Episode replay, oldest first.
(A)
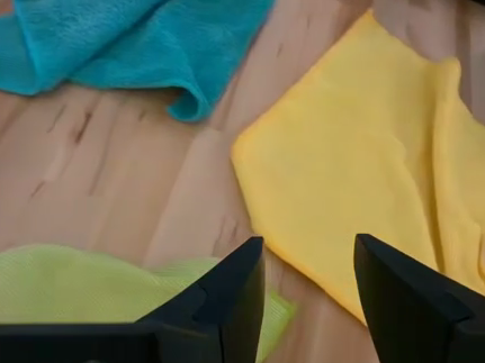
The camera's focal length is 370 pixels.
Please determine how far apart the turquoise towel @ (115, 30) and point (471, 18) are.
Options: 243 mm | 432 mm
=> 432 mm
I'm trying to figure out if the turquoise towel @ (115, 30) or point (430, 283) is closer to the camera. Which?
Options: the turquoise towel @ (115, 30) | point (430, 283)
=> point (430, 283)
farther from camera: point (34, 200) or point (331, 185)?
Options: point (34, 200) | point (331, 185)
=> point (331, 185)
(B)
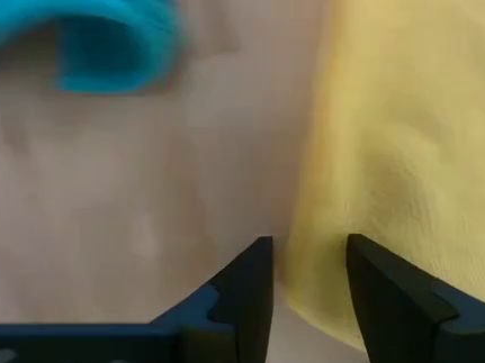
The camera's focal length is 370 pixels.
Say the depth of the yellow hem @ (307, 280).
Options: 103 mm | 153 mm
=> 103 mm
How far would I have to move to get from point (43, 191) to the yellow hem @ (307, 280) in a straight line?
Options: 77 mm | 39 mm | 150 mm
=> 77 mm
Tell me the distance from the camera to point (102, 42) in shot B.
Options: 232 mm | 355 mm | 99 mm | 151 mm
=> 99 mm
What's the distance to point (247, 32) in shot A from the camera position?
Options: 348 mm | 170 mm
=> 348 mm
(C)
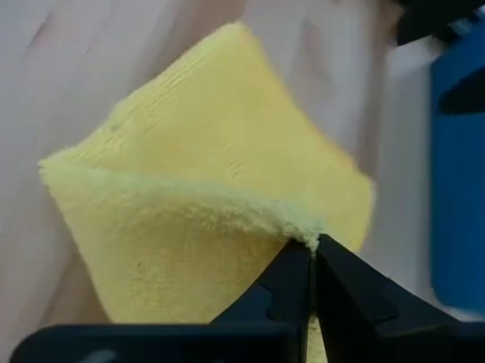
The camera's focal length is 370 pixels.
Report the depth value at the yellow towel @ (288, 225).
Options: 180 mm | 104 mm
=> 104 mm
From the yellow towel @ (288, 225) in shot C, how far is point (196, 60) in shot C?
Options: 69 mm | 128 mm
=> 128 mm
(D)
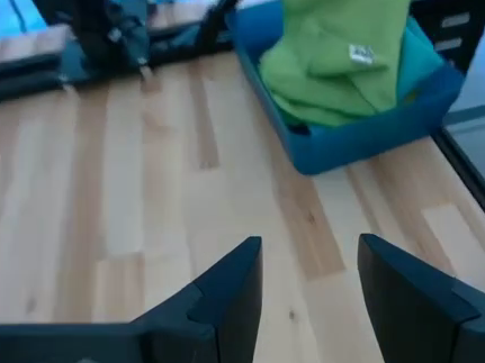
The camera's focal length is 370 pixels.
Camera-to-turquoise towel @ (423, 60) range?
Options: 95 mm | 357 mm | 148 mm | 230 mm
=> 357 mm
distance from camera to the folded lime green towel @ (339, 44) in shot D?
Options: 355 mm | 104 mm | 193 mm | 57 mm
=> 355 mm
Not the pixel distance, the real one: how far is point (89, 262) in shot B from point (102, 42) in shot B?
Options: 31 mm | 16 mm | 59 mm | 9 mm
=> 59 mm
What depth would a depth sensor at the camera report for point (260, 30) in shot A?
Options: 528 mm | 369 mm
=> 369 mm
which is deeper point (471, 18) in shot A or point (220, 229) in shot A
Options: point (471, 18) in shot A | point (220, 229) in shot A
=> point (471, 18) in shot A
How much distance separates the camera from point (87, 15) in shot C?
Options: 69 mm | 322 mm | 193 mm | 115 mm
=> 193 mm
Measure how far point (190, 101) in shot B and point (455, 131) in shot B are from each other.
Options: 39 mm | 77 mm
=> 77 mm
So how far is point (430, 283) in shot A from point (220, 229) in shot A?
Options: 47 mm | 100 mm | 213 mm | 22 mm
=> 213 mm
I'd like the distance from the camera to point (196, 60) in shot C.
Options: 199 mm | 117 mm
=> 199 mm
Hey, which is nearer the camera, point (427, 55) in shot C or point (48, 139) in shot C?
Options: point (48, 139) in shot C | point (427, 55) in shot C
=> point (48, 139) in shot C
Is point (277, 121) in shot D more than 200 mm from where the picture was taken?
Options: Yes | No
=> Yes
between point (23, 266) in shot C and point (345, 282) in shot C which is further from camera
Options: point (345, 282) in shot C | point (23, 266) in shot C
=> point (23, 266) in shot C
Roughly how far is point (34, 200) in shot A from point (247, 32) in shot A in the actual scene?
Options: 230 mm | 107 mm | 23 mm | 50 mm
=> 230 mm
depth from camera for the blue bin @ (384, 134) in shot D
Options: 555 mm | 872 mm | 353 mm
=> 353 mm
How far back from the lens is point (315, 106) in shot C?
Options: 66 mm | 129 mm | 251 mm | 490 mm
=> 251 mm
